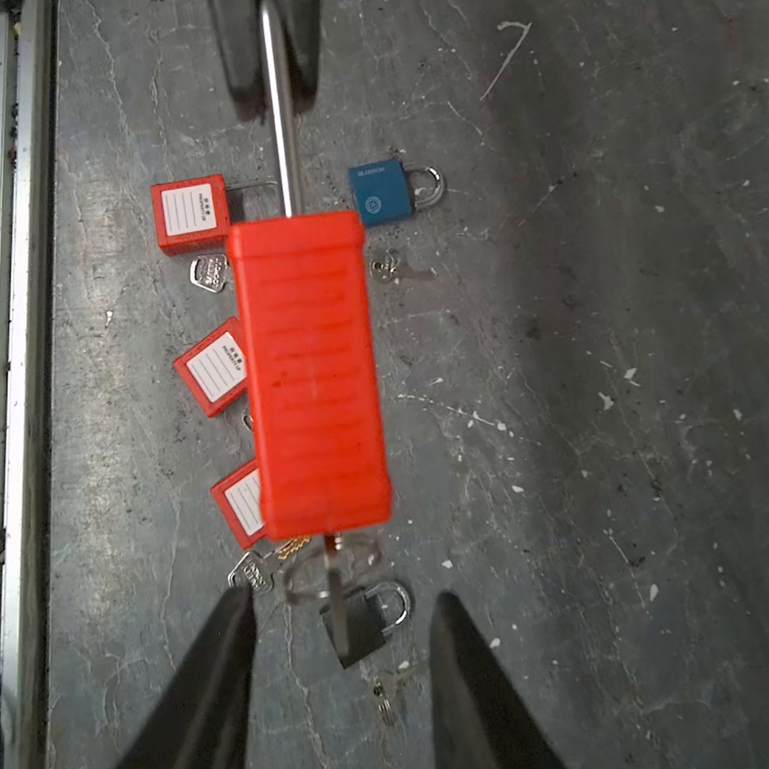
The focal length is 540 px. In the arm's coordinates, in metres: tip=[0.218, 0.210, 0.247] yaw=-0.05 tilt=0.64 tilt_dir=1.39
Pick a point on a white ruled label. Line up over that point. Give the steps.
White ruled label: pixel (186, 203)
Going straight down, the gripper lands at: (300, 467)
Gap right in the picture ≈ -0.071 m
Gap up in the picture ≈ 0.151 m
Picture right, in the arm's axes = (cos(yaw), sin(yaw)) = (cos(-0.05), sin(-0.05)) = (0.999, -0.050)
Picture up, in the arm's axes = (-sin(yaw), cos(yaw)) = (0.050, 0.999)
Move = gap right × picture right + gap up × picture up = -0.071 × (0.999, -0.050) + 0.151 × (0.050, 0.999) = (-0.063, 0.154) m
Target = tip + move = (0.218, 0.210) + (-0.063, 0.154) = (0.155, 0.364) m
Length of the move = √((-0.063)² + 0.154²) = 0.166 m
Lined up to begin with (within 0.02 m)? 0.166 ≥ 0.02, so no
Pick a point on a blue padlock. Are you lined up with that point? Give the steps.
Blue padlock: pixel (383, 197)
Going straight down, the gripper lands at: (300, 467)
Gap right in the picture ≈ 0.052 m
Gap up in the picture ≈ 0.160 m
Picture right, in the arm's axes = (cos(yaw), sin(yaw)) = (cos(-0.05), sin(-0.05)) = (0.999, -0.050)
Picture up, in the arm's axes = (-sin(yaw), cos(yaw)) = (0.050, 0.999)
Move = gap right × picture right + gap up × picture up = 0.052 × (0.999, -0.050) + 0.160 × (0.050, 0.999) = (0.060, 0.157) m
Target = tip + move = (0.218, 0.210) + (0.060, 0.157) = (0.278, 0.367) m
Length of the move = √(0.060² + 0.157²) = 0.168 m
Lined up (within 0.02 m)? 0.168 ≥ 0.02, so no
